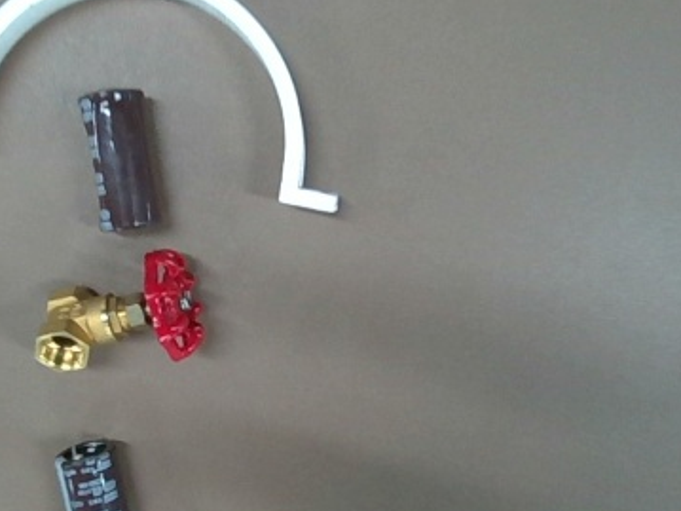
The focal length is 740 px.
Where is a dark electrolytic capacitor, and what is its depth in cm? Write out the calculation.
Pixel: (112, 114)
Edge pixels: (109, 89), (129, 228)
Size in the image = √((129 − 109)² + (228 − 89)²) = 140 px
Actual size ≈ 6.2 cm
Distance = focal length × actual size ÷ size in the image = 740 × 6.2 ÷ 140 = 32.8 cm
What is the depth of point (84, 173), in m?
0.355
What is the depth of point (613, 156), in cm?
34.7
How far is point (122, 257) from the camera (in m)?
0.362
